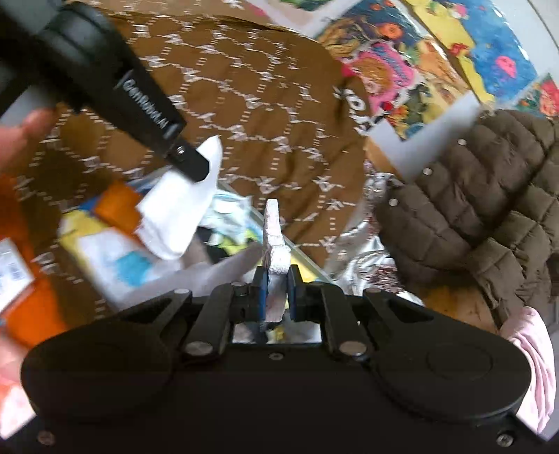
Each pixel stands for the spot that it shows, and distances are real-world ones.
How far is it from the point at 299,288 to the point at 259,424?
72 millimetres

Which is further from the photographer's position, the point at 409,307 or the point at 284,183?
the point at 284,183

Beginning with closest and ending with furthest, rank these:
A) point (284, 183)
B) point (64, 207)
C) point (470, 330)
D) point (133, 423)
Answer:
point (133, 423)
point (470, 330)
point (64, 207)
point (284, 183)

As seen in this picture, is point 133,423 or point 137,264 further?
point 137,264

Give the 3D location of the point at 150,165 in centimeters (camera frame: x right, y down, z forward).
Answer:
(-21.6, -10.5, 36.8)

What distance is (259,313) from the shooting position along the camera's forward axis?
101 millimetres

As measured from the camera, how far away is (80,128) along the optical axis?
0.281 metres

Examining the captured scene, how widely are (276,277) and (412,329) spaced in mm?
83

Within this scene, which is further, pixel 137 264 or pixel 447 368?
pixel 137 264

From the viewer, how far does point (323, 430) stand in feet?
0.121

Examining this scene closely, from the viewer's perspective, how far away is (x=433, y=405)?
0.037 meters

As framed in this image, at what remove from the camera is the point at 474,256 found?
465 millimetres

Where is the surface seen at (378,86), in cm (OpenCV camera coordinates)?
(34.7, -53.7, 81.4)

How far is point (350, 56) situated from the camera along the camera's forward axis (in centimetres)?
78.4

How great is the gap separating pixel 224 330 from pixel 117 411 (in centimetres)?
3.9

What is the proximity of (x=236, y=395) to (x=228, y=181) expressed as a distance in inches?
16.97

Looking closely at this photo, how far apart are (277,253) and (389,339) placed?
3.24 inches

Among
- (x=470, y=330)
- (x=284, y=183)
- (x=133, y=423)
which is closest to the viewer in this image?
(x=133, y=423)

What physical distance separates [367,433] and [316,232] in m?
0.472

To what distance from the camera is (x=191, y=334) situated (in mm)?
65

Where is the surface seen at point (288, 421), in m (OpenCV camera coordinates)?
(0.001, 0.036, 0.039)

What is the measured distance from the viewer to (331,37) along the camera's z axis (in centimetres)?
76.2

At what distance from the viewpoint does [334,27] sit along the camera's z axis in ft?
2.424
